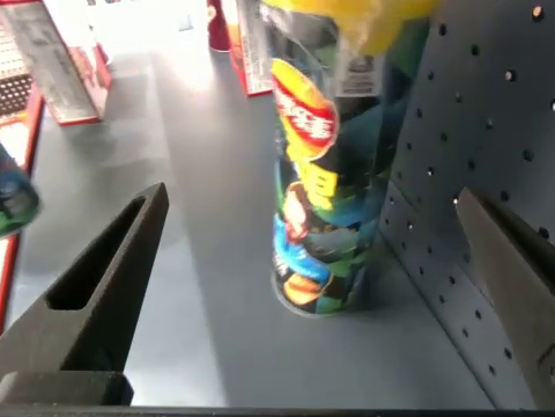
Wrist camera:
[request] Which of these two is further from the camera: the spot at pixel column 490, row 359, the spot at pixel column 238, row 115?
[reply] The spot at pixel column 238, row 115 is further.
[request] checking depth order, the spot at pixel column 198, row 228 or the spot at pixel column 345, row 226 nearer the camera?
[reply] Going with the spot at pixel column 345, row 226.
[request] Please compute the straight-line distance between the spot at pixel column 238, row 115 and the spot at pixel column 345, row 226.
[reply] About 26.8 cm.
